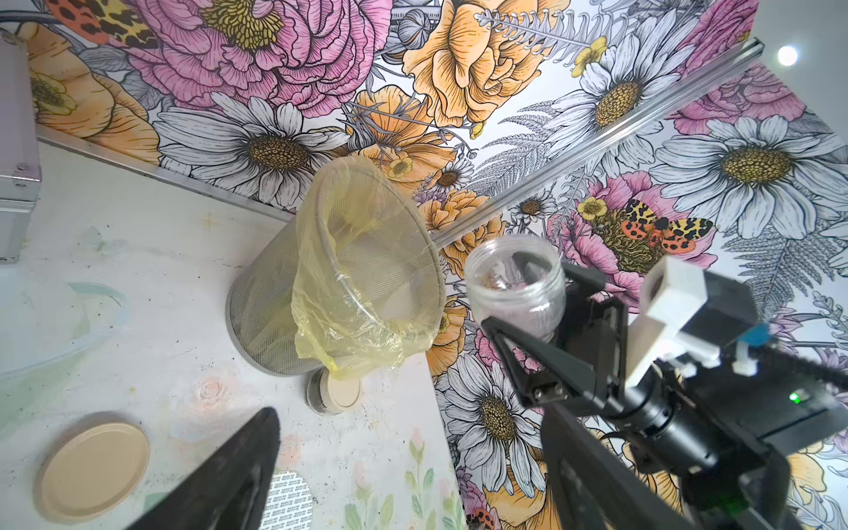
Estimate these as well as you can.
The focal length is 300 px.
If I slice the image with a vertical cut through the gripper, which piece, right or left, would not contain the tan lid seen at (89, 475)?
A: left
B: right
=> B
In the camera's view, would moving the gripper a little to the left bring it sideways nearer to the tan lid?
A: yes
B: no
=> A
